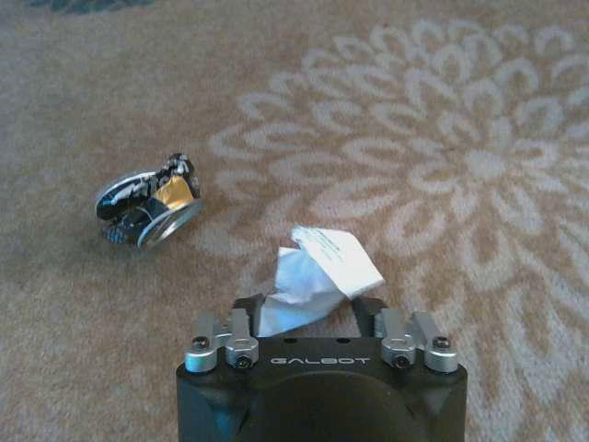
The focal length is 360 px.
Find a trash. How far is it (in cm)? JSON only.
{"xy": [317, 271], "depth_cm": 20.7}
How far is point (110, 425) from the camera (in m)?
0.200
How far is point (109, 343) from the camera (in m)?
0.227
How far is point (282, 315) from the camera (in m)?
0.204
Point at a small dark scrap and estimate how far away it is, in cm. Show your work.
Position in the image: (148, 203)
Edges: (103, 228), (198, 183)
Apparent size = sqrt((198 - 103)^2 + (228 - 183)^2) = 105 px
Real size: about 6.8 cm
Depth = focal length * real size / apparent size = 360 * 6.8 / 105 = 23.3 cm
